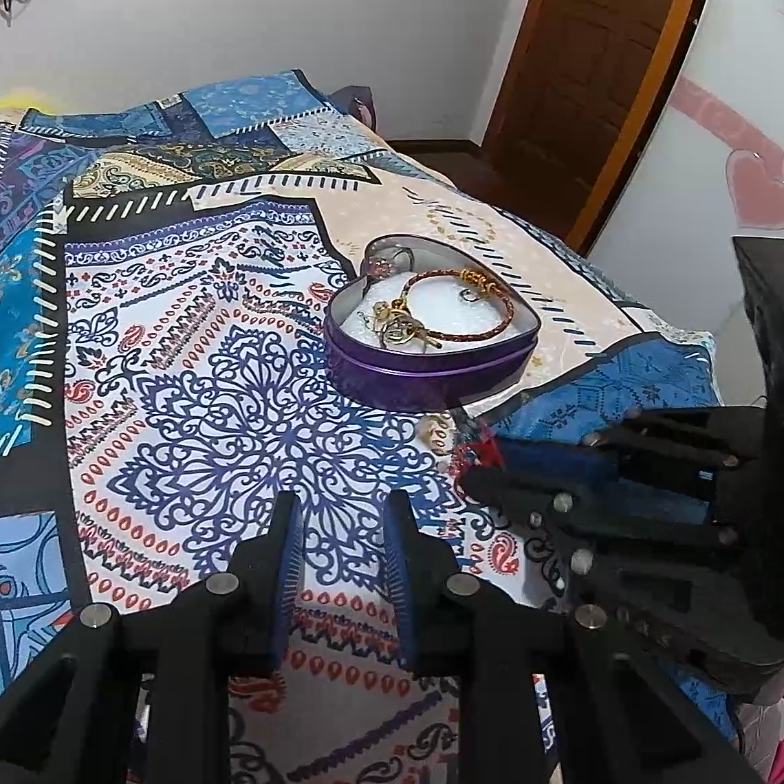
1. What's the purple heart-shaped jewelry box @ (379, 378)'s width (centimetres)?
Something like 9.1 centimetres.
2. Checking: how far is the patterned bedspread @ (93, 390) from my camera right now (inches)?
6.3 inches, roughly.
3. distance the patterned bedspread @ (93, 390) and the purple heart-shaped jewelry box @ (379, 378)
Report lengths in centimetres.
Around 12.3 centimetres.
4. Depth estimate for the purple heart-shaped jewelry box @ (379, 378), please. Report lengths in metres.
0.174 metres, roughly.
